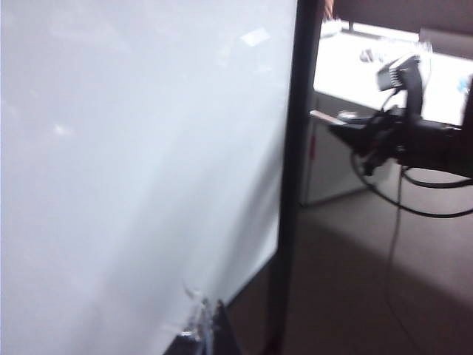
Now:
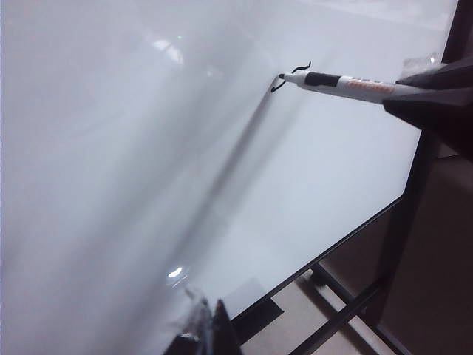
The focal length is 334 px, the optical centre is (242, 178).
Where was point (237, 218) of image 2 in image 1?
[56, 321]
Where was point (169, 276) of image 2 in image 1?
out of view
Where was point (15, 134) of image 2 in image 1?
out of view
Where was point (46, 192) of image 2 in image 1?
out of view
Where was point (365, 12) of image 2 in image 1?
[199, 54]
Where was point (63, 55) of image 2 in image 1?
out of view
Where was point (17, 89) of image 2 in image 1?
out of view
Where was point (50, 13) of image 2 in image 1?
out of view
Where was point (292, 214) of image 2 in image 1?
[146, 296]
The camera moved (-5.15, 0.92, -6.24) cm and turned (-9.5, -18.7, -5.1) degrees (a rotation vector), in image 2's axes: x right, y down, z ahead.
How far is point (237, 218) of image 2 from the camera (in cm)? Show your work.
Same point in image 1: (56, 321)
Lens distortion: small
Corrected for the turn = (56, 321) rotated by (9.5, 18.7, 5.1) degrees = (178, 237)
Parallax in x = 178 − 237 = -59 px
Pixels from centre = 178 − 242 = -64 px
Depth = (focal length × move right − pixels from centre × move ahead) ÷ parallax = (334 × (-5.15) − (-64) × (-6.24)) ÷ (-59) = (-1720.1 − 399.36) ÷ (-59) = -2119.46 ÷ (-59) = 35.9 cm
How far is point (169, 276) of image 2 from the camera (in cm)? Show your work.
Same point in image 1: out of view, so can't triangulate
Depth by eye ≈ 35.1 cm
